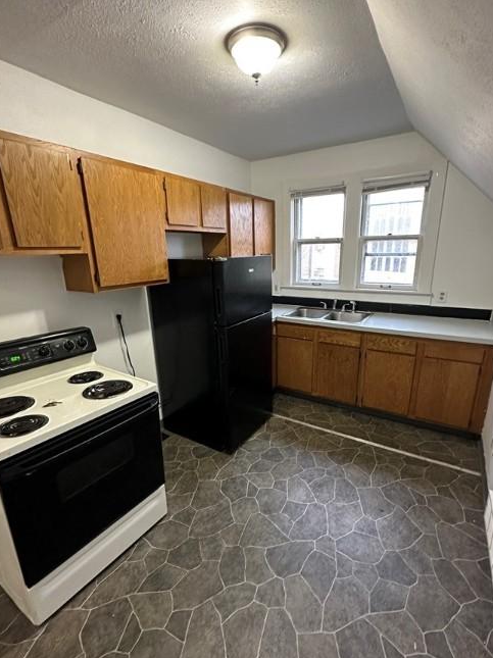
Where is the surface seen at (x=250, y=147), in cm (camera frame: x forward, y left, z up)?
(322, -5, 182)

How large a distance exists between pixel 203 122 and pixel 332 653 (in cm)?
335

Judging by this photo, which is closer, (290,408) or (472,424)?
(472,424)

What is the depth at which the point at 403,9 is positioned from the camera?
1.04 m

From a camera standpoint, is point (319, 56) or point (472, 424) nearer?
point (319, 56)

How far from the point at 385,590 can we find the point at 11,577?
1.75m

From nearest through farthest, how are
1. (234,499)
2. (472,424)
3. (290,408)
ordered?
(234,499) → (472,424) → (290,408)

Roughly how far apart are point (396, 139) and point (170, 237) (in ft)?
7.39

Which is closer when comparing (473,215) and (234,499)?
(234,499)

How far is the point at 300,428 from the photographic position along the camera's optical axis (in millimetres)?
2816

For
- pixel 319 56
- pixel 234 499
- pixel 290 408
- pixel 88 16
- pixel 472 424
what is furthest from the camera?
pixel 290 408

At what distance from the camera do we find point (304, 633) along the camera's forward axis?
1293 mm

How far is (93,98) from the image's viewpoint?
2155mm

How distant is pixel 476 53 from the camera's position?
905 millimetres

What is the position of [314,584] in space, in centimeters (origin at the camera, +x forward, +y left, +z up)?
(149, -34, -127)

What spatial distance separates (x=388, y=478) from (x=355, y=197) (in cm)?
262

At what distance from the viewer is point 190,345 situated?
98.5 inches

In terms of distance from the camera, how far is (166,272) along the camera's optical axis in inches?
90.0

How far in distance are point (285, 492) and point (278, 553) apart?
1.49 feet

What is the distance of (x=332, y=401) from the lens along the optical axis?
316 cm

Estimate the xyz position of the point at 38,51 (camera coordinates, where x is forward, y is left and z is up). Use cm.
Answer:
(166, 104, 139)

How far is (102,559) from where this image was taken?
1.58 metres

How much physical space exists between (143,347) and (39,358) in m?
0.90
